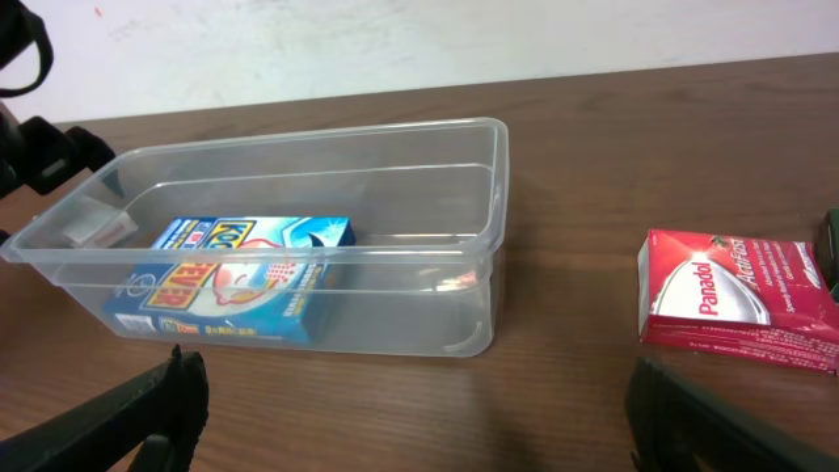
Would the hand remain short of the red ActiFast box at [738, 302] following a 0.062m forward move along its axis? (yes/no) yes
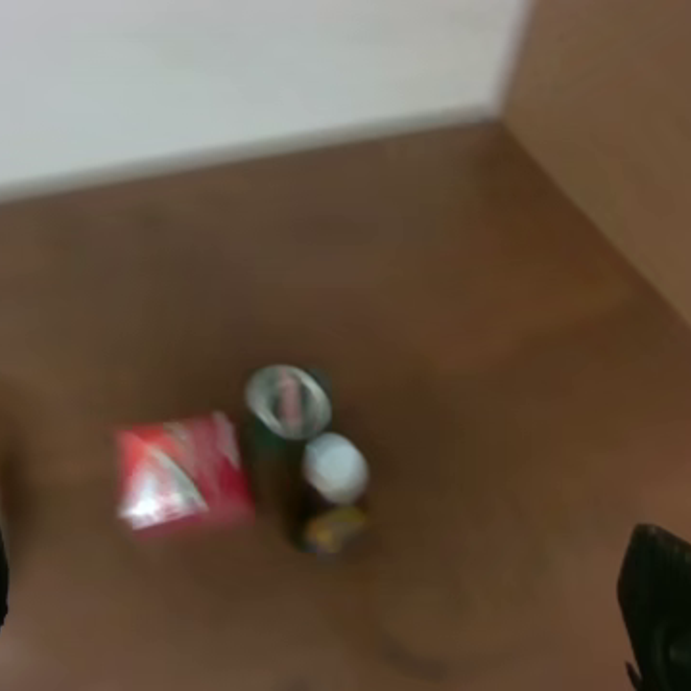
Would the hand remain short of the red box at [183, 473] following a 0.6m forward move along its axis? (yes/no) no
